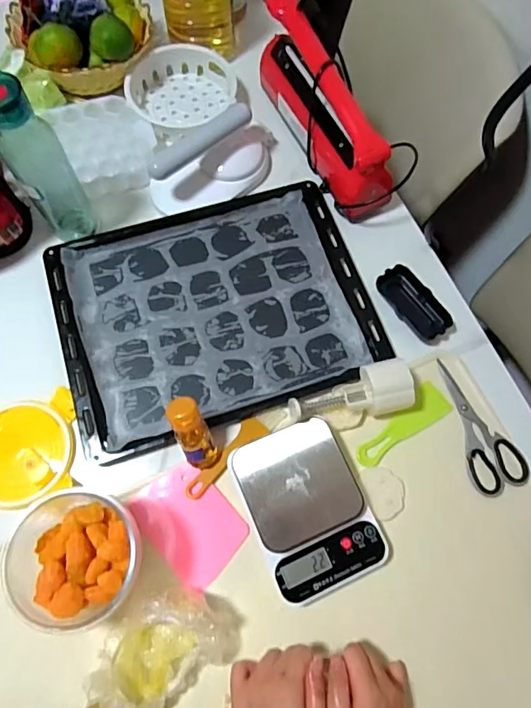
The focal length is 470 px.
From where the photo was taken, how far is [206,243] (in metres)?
0.670

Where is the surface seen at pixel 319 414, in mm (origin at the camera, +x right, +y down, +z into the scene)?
(66, 74, 583)

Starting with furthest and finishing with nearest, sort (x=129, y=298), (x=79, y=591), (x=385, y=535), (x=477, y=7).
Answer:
1. (x=477, y=7)
2. (x=129, y=298)
3. (x=385, y=535)
4. (x=79, y=591)

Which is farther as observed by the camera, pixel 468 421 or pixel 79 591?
pixel 468 421

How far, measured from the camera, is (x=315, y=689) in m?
0.438

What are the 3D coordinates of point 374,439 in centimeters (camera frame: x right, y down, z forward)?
(13.3, 10.4, 57.7)

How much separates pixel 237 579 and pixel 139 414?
8.88 inches

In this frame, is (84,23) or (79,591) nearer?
(79,591)

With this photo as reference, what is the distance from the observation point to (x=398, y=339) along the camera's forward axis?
0.630 metres

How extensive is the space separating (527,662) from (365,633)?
0.588ft

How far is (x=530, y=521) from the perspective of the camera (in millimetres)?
558

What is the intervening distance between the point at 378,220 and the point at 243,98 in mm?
311

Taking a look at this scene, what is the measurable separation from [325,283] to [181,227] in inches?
8.66

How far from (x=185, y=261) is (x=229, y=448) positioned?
0.879 ft

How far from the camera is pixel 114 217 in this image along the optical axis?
696 millimetres

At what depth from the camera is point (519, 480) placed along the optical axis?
1.853 ft

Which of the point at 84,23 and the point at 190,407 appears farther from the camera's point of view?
the point at 84,23

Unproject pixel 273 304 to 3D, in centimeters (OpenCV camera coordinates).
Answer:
(1.1, -6.7, 64.2)

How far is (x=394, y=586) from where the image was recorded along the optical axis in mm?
534

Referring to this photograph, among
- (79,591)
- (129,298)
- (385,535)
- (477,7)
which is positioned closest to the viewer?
(79,591)

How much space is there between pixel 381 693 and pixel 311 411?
0.287 meters

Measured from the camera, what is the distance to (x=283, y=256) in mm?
666

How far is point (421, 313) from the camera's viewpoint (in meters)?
0.637
